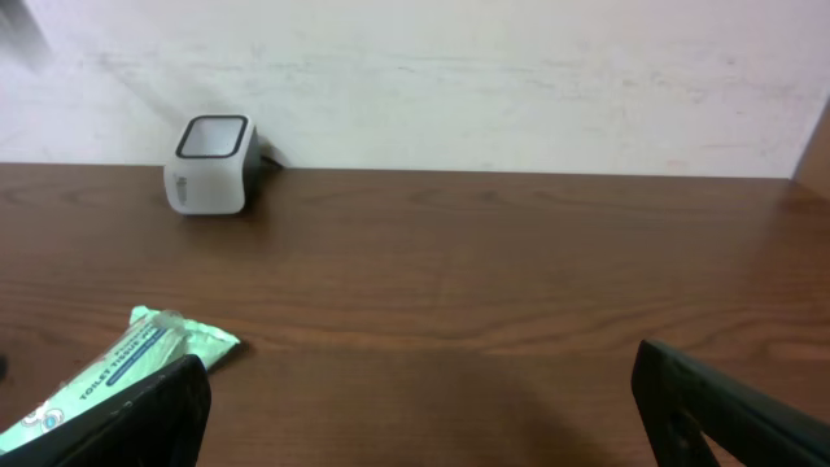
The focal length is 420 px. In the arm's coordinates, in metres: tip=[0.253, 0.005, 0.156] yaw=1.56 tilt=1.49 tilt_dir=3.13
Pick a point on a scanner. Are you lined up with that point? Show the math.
Scanner: at (212, 164)
Where the gripper would land if it went straight down: below the picture
Error right in the picture ~ -0.219 m
Error up in the picture ~ 0.373 m
Picture right, in the arm's axes = (cos(yaw), sin(yaw)) = (cos(1.56), sin(1.56)) = (0.011, 1.000)
Picture up, in the arm's axes = (-sin(yaw), cos(yaw)) = (-1.000, 0.011)
Move = error right * picture right + error up * picture up = -0.219 * (0.011, 1.000) + 0.373 * (-1.000, 0.011) = (-0.375, -0.215) m
New position = tip + move = (0.253, 0.005) + (-0.375, -0.215) = (-0.122, -0.210) m
Distance to move = sqrt((-0.375)**2 + (-0.215)**2) = 0.432 m
Lined up (within 0.02 m)? 0.432 >= 0.02, so no
